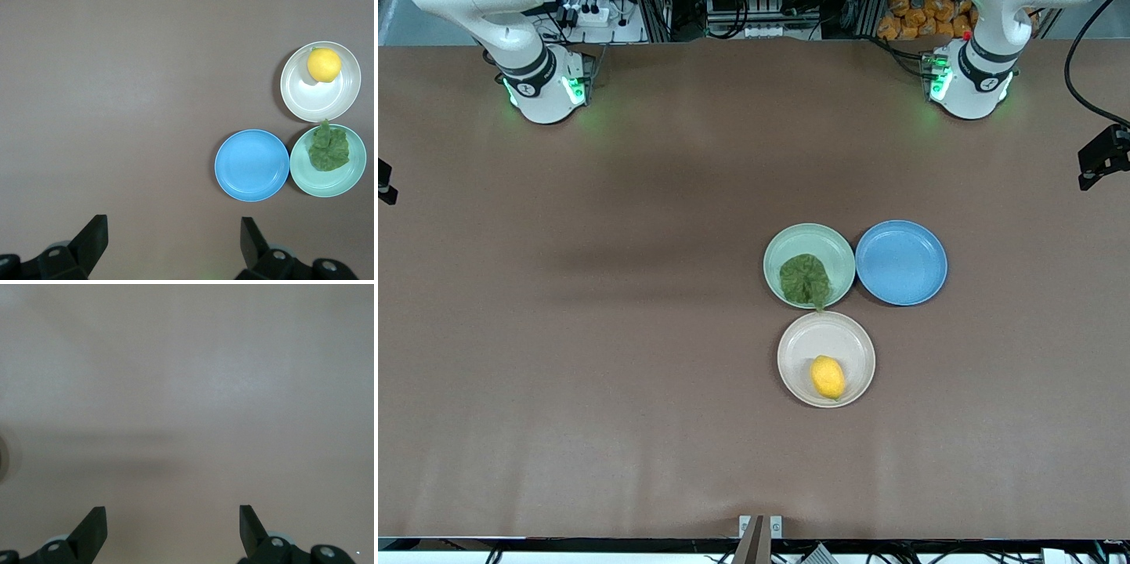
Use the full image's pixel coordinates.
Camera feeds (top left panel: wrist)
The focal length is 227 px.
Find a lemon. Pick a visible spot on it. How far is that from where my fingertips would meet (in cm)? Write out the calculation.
Where the fingertips would meet: pixel (174, 228), depth ≈ 16.4 cm
Lemon: pixel (323, 64), depth ≈ 52.0 cm
Forward = object depth − fingertip depth = 52.0 − 16.4 = 35.6 cm
Right of the fingertips ≈ 32.3 cm
Down from the fingertips ≈ -24.2 cm
Distance = √(forward² + right² + down²) = √(35.6² + 32.3² + (-24.2)²) = 53.8 cm
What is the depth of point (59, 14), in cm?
57.7
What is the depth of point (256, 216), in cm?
64.7
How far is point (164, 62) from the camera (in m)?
0.589
